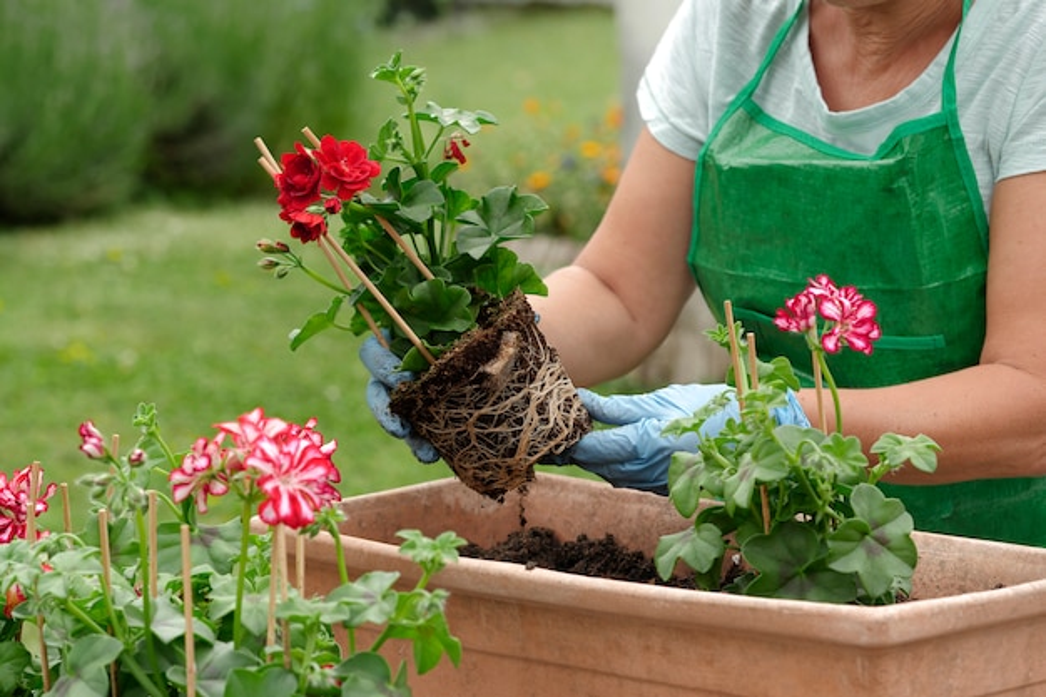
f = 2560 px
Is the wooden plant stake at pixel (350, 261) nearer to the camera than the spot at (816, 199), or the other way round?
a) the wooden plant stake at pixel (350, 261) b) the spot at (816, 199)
a
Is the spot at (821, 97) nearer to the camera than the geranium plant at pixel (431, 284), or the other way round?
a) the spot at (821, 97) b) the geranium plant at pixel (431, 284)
b
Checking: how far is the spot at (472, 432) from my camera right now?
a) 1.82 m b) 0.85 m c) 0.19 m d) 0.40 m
a
